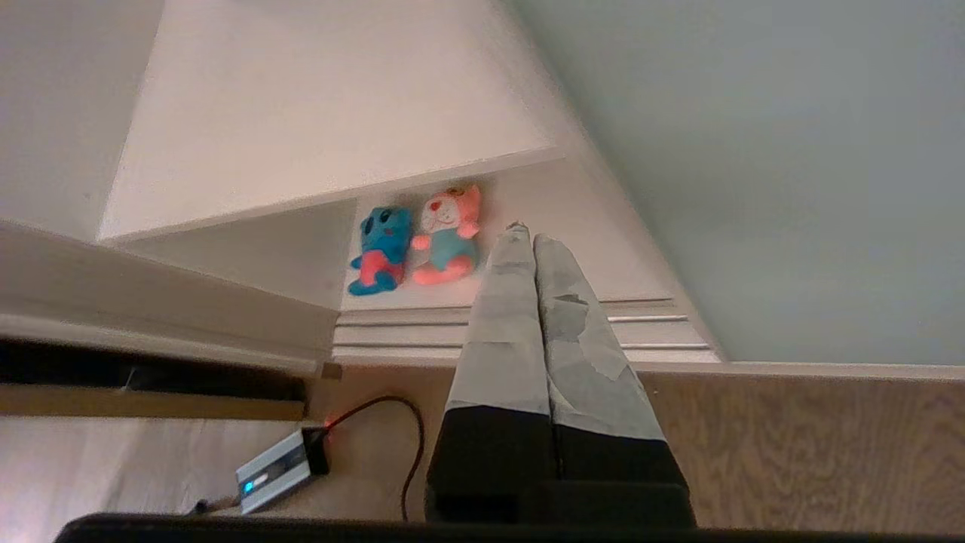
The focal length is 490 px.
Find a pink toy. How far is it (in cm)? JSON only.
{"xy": [450, 210], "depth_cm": 88.1}
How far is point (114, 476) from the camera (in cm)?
143.3
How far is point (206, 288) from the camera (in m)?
0.807
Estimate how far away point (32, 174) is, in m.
0.602
